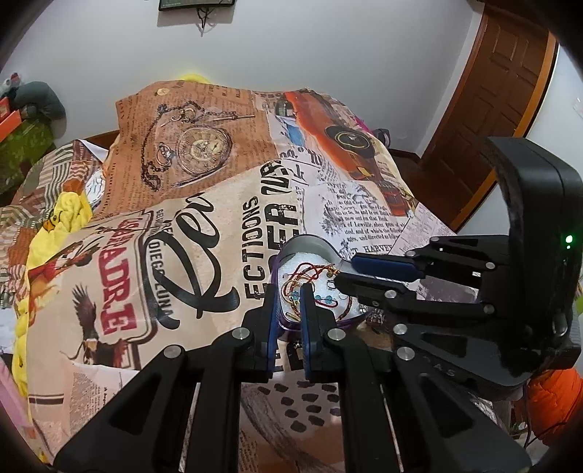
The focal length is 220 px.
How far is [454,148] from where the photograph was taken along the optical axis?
4.871ft

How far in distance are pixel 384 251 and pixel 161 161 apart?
0.441 metres

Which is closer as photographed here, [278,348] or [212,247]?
[278,348]

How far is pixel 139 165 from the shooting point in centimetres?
38.8

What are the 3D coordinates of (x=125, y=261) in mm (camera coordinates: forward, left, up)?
(183, 171, -28)

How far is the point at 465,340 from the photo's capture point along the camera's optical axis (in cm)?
7.0

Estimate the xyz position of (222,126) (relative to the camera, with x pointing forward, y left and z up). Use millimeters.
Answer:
(460, 161, 250)

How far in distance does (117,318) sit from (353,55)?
164.3 cm

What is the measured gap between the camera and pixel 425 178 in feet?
5.877

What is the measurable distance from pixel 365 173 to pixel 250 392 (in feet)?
1.807

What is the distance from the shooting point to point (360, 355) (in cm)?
6.6

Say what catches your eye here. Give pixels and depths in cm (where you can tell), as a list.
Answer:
- red cord bracelet (313, 271)
- newspaper-print bedspread (204, 218): 26.4 cm

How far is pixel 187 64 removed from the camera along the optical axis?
86.7cm

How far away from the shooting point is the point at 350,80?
48.28 inches

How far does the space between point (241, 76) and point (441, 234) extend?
1295 mm

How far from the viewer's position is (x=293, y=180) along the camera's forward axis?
327 millimetres

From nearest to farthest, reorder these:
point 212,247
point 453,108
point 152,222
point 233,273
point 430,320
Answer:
point 430,320 → point 233,273 → point 212,247 → point 152,222 → point 453,108

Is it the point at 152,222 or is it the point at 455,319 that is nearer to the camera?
the point at 455,319
